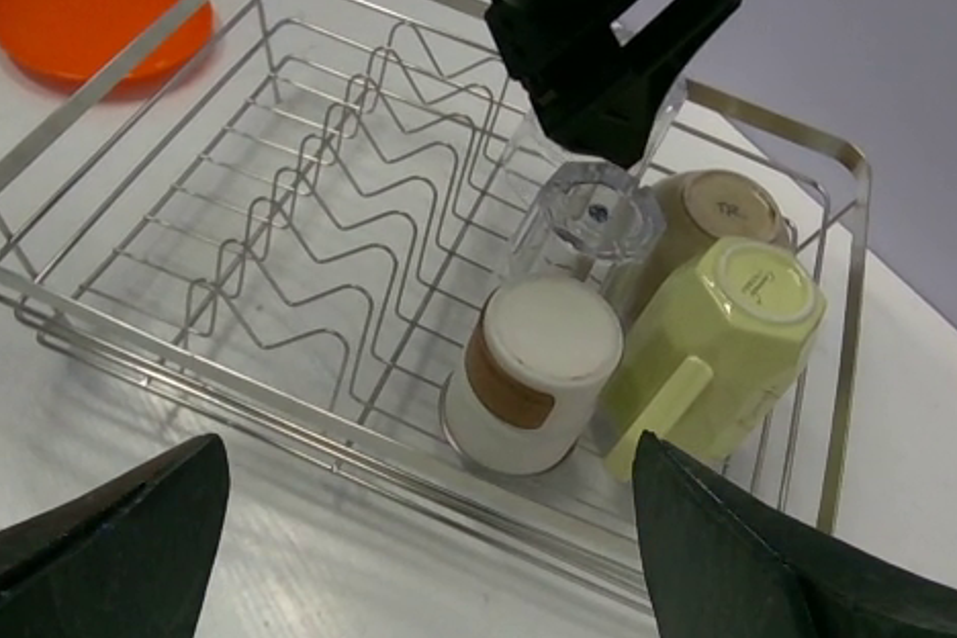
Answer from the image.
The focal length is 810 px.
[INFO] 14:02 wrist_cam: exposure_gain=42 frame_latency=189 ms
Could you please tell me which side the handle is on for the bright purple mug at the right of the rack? The mug at the right of the rack is actually pale green rather than purple, and its handle is on the side facing the lower left.
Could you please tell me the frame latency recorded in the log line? The recorded frame latency is 189 ms.
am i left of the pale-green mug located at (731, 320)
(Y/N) Y
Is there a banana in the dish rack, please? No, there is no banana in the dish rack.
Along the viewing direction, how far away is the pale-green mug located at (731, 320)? Estimated at 356 mm.
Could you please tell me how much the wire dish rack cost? I'm sorry, but I can't tell the rack's price from a photo.
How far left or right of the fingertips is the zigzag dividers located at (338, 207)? Approximately 74 mm left.
